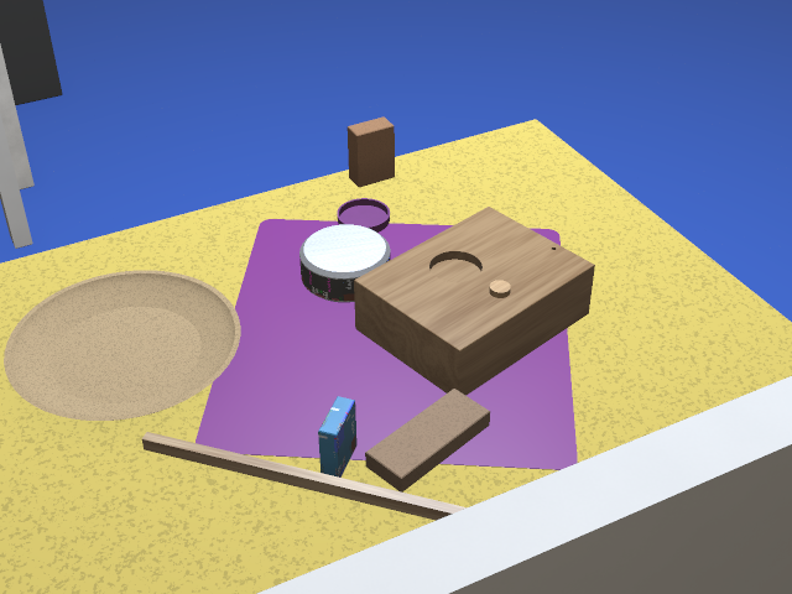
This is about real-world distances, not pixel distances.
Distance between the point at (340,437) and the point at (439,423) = 88mm
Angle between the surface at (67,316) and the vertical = 68 degrees
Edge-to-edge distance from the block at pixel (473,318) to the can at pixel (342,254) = 21mm
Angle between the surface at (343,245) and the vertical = 90 degrees
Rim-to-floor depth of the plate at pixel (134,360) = 15mm
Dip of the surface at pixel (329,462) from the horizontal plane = 90 degrees
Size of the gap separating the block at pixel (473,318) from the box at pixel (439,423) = 4mm
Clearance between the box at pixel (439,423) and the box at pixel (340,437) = 14mm
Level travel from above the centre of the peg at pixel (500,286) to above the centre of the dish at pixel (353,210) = 228mm
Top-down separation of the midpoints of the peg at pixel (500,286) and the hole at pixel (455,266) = 52mm
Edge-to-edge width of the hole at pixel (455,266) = 47mm
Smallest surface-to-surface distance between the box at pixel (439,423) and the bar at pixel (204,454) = 8mm
